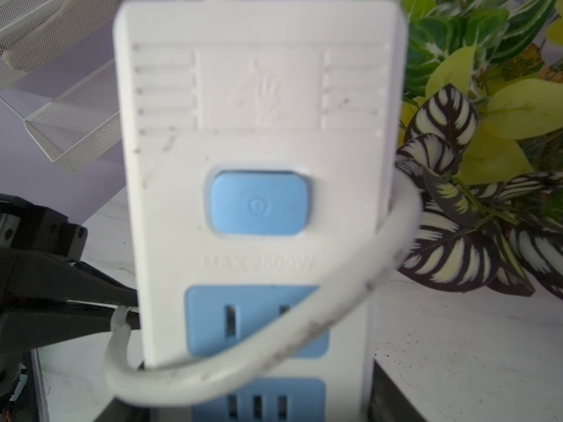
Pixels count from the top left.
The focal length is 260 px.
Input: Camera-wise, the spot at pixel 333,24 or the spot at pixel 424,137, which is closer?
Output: spot at pixel 333,24
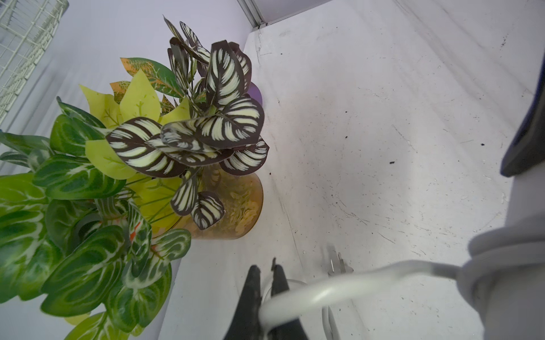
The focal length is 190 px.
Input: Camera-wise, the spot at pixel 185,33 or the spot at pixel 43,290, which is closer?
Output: spot at pixel 43,290
